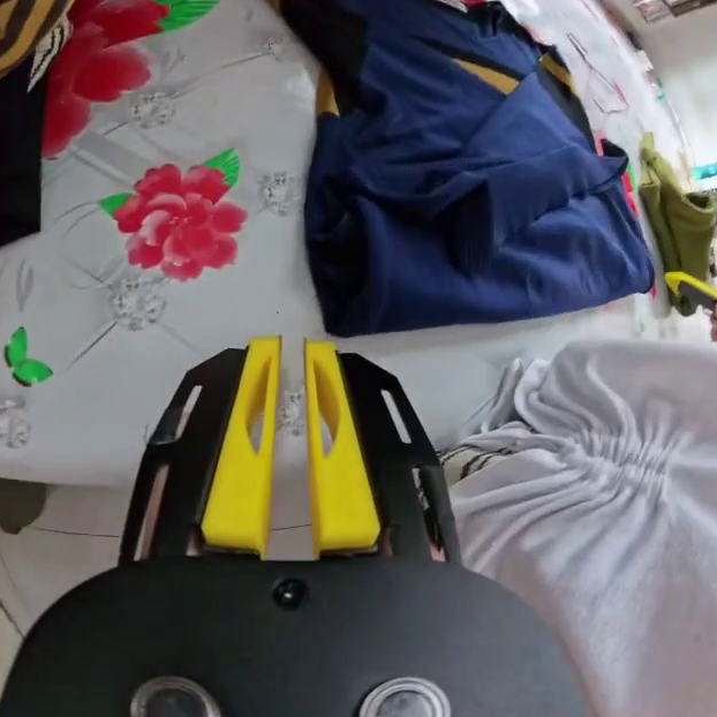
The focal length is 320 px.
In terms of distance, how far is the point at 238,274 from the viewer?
17.9 cm

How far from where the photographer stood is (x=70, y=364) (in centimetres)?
13.7

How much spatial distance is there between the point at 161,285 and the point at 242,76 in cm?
16.7

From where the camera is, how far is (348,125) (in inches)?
7.95

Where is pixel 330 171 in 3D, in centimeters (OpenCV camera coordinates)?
(-1.5, -12.6, 19.6)

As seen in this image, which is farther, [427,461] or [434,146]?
[434,146]

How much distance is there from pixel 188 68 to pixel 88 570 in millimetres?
1434

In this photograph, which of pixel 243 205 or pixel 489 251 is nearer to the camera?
pixel 243 205

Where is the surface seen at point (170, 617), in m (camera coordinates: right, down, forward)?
(-0.029, 0.045, 0.038)

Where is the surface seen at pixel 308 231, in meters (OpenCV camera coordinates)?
(-0.030, -0.080, 0.192)

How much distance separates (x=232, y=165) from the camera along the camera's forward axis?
0.174m

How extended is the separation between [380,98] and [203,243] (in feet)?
0.581

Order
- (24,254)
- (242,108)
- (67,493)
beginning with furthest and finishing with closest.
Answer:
(67,493), (242,108), (24,254)

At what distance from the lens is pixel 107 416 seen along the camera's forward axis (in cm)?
14.9

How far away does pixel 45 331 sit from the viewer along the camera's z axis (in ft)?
0.422

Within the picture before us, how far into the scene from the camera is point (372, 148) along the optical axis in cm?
20.9

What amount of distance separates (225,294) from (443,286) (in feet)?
0.483

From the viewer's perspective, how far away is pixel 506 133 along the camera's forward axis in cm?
26.8

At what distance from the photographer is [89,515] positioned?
76.5cm

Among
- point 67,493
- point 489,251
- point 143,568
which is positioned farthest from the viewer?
point 67,493

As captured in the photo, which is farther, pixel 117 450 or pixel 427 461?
pixel 117 450

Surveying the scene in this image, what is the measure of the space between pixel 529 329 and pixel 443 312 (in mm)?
117

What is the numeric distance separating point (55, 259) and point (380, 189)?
216 millimetres
